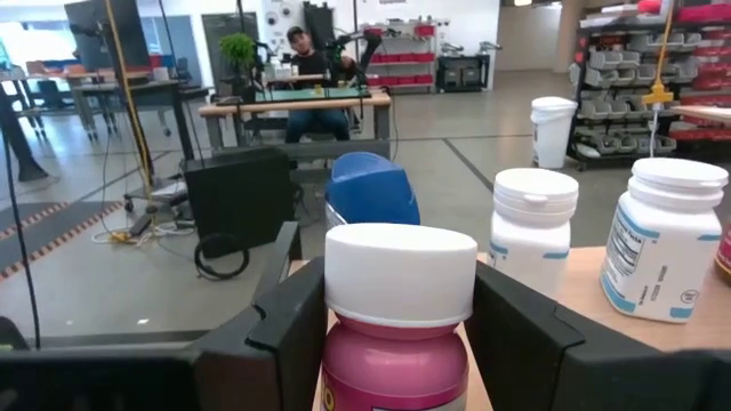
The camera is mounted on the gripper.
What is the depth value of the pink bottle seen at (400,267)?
79 mm
